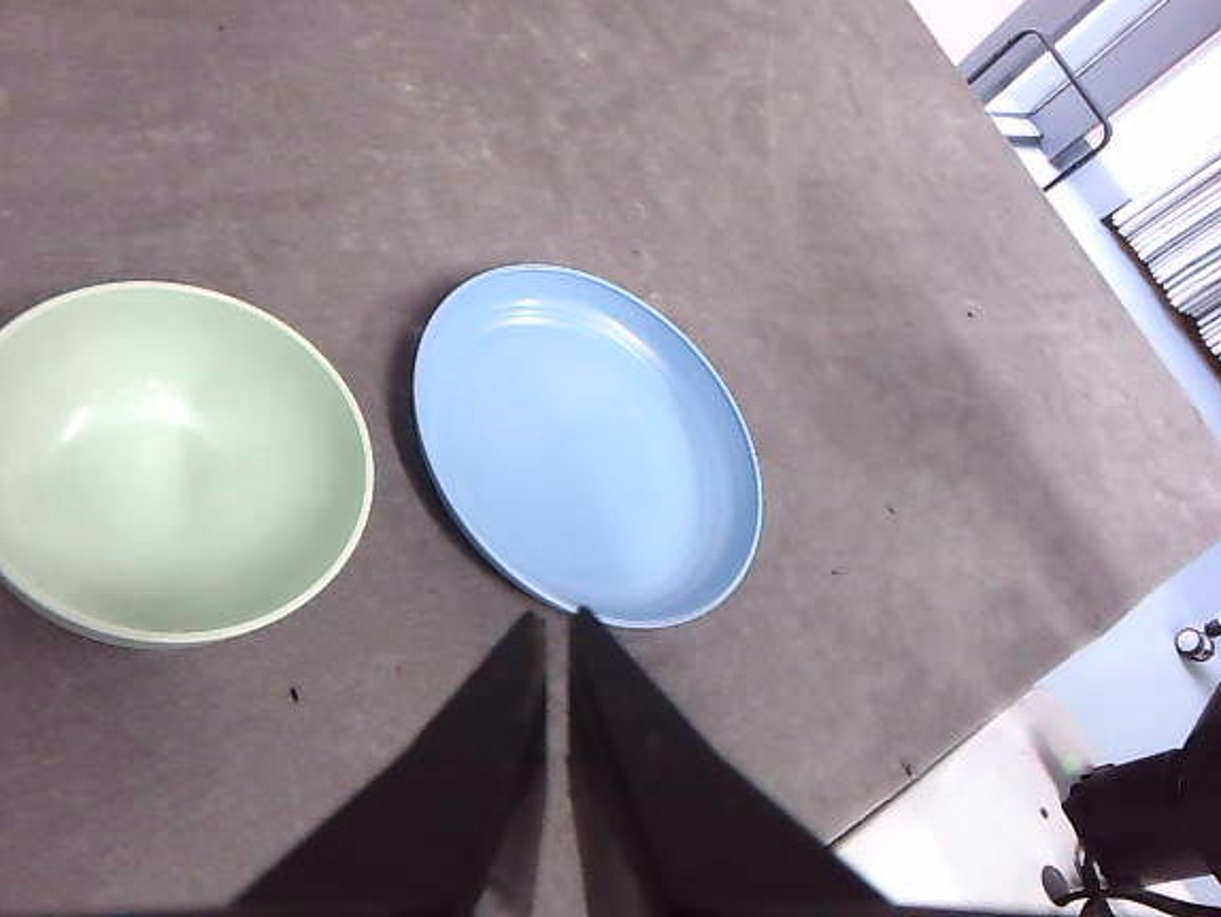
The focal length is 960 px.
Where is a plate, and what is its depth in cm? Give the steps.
Pixel: (586, 441)
Opposite edges: (441, 304), (731, 594)
Apparent span = √((731 − 441)² + (594 − 304)²) = 410 px
Actual span ≈ 19.7 cm
Distance = focal length × actual span / apparent span = 960 × 19.7 / 410 = 46.1 cm
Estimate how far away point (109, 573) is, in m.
0.34
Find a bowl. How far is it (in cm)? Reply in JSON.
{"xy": [156, 462], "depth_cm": 37.4}
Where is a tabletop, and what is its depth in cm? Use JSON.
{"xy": [503, 88], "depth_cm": 61.4}
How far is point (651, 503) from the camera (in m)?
0.49
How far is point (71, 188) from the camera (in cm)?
42.2
